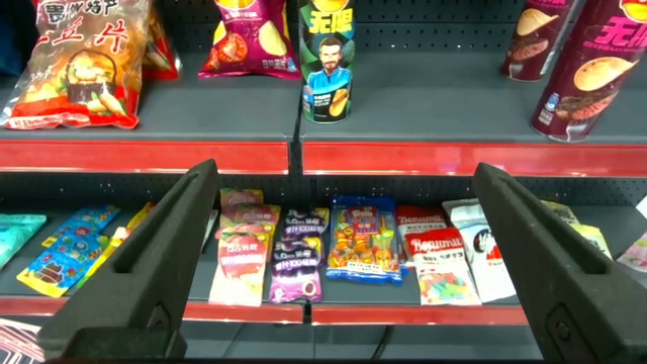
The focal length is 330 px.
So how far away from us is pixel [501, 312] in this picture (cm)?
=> The camera is 69.9 cm from pixel [501, 312].
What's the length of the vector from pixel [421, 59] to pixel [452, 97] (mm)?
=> Best guess: 155 mm.
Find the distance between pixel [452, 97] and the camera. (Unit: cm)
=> Roughly 49.0 cm.
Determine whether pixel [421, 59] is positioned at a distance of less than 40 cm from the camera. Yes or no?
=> no
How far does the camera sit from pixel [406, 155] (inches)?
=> That's 15.9 in.
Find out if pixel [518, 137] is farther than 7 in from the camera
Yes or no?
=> yes
